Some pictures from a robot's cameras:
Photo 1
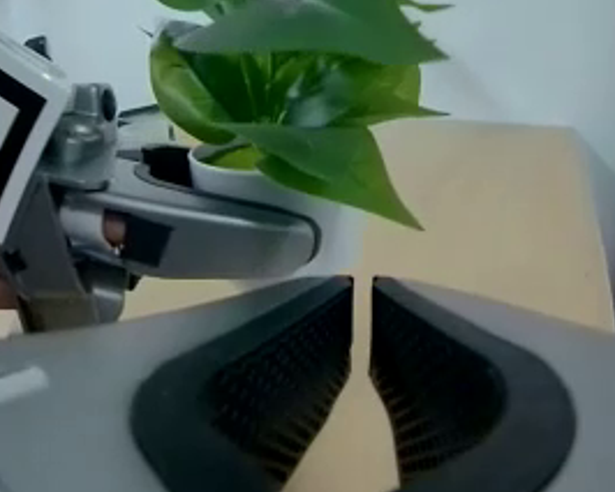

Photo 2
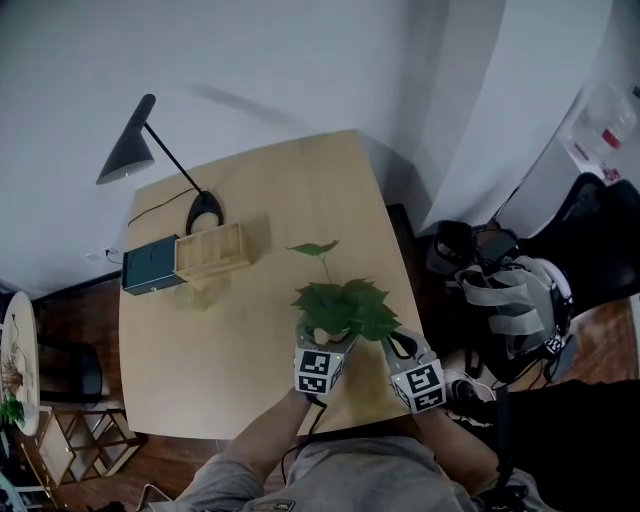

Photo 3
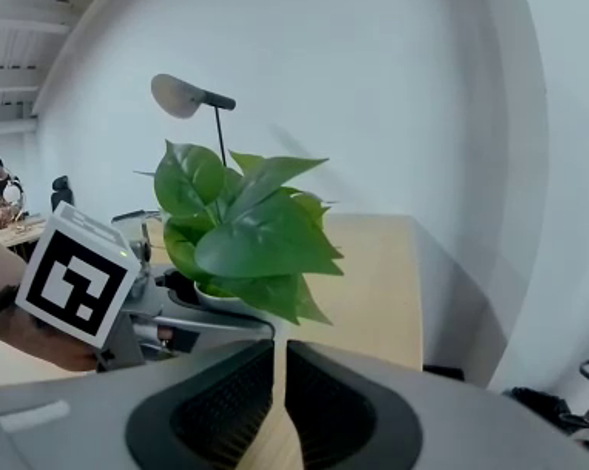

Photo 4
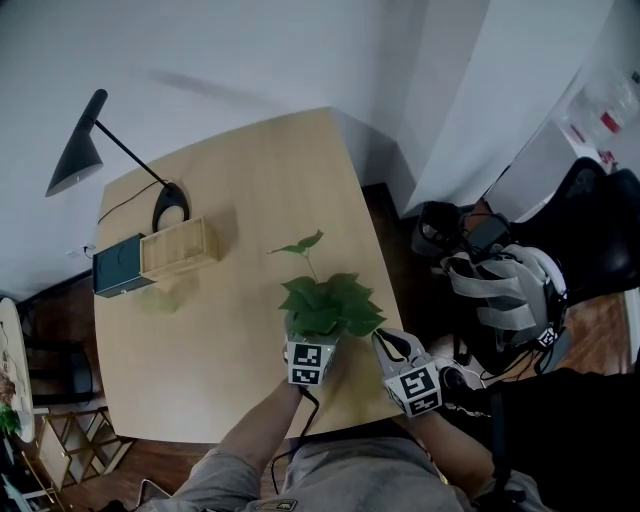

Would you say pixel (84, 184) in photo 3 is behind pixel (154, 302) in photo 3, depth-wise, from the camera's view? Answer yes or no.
yes
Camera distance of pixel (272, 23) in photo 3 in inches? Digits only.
28.2
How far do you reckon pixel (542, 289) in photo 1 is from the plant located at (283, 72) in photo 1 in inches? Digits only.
10.7
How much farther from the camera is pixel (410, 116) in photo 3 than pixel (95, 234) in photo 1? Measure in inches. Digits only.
20.0
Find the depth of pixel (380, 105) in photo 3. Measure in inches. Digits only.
26.7
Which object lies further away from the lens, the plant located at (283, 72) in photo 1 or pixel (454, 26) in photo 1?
pixel (454, 26) in photo 1
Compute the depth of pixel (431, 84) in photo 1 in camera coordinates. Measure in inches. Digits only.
28.7
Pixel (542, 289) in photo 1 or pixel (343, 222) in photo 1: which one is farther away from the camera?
pixel (542, 289) in photo 1
